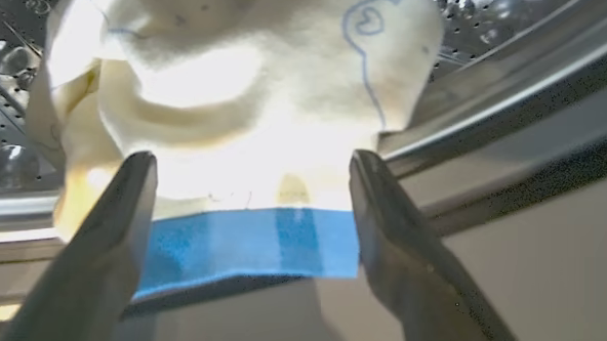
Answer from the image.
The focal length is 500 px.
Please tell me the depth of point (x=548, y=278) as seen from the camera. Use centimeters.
14.6cm
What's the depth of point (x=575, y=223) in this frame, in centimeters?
14.4cm
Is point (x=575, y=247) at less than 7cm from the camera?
no
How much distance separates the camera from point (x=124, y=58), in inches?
6.5in
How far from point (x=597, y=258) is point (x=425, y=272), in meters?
0.084m
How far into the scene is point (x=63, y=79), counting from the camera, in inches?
7.1in
